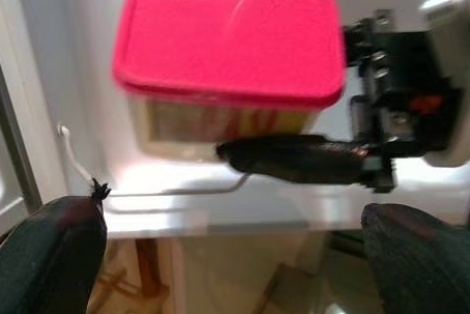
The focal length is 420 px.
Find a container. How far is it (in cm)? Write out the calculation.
Pixel: (228, 41)
Opposite edges: (112, 65), (344, 77)
Size in the image = √((344 − 112)² + (77 − 65)²) = 232 px
True size ≈ 9.3 cm
Depth = focal length × true size / size in the image = 420 × 9.3 / 232 = 16.8 cm
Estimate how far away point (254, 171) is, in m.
0.20
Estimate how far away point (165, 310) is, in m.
0.59
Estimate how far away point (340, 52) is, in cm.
16.8
